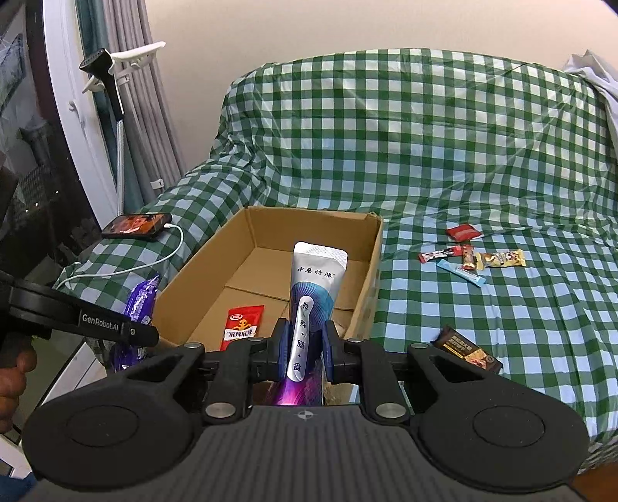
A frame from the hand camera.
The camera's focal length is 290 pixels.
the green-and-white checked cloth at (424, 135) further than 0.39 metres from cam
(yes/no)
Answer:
Yes
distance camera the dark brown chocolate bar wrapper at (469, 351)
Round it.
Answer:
It's about 36 centimetres away.
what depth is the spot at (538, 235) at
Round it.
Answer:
55 centimetres, roughly.
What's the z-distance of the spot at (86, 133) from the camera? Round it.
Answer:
It's roughly 84 centimetres from the lens.
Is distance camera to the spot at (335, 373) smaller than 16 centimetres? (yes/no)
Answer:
Yes
